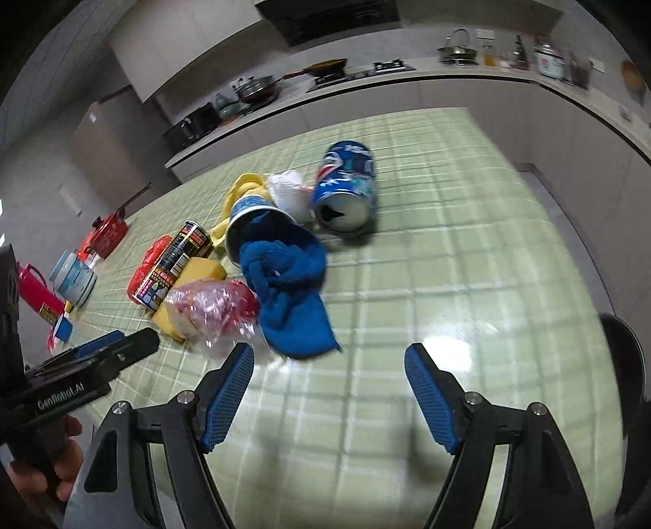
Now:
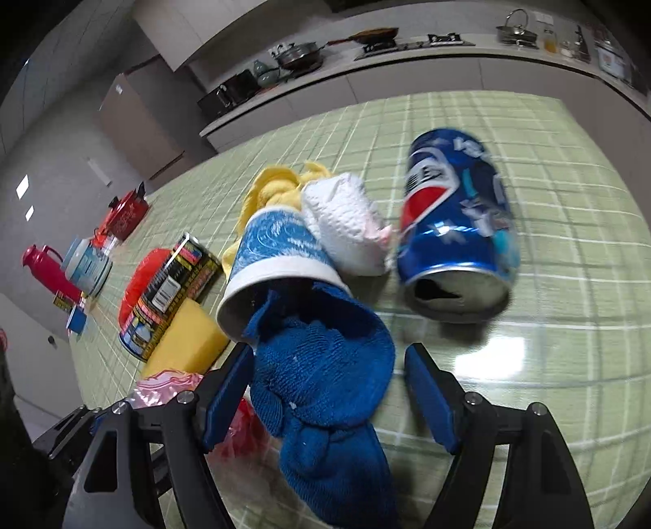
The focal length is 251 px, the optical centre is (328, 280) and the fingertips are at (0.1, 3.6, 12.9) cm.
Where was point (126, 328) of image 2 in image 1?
[145, 291]
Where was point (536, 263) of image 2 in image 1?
[403, 205]
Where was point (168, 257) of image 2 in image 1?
[177, 236]
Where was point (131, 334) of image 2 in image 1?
[151, 295]
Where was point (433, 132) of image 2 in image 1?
[337, 143]
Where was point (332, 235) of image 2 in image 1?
[284, 190]
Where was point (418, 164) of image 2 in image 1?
[325, 161]
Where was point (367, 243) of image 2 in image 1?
[301, 190]
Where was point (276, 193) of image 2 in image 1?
[249, 190]
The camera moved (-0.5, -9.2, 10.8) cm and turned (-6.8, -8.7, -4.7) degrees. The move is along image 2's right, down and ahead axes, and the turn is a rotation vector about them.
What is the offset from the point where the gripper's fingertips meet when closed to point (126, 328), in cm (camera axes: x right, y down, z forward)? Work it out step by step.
Match in image 1: (145, 291)
Lens distortion: too large to triangulate
Depth by eye ≈ 17.9 cm
Right of the camera ≈ -19.3 cm
Down from the camera ≈ 4.6 cm
Offset = (right, down, depth) - fingertips = (-19.3, 4.6, 17.9) - (0.1, 3.6, 12.9) = (-19.4, 1.0, 5.0) cm
Is that point where the fingertips would close? no
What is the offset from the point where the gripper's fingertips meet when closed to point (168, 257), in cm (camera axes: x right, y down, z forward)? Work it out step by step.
Match in image 1: (177, 236)
Lens distortion: too large to triangulate
Depth by eye ≈ 19.9 cm
Right of the camera ≈ -14.9 cm
Down from the camera ≈ -2.1 cm
Offset = (right, down, depth) - fingertips = (-14.9, -2.1, 19.9) - (0.1, 3.6, 12.9) = (-15.0, -5.7, 7.0) cm
Is that point where the fingertips would close? no
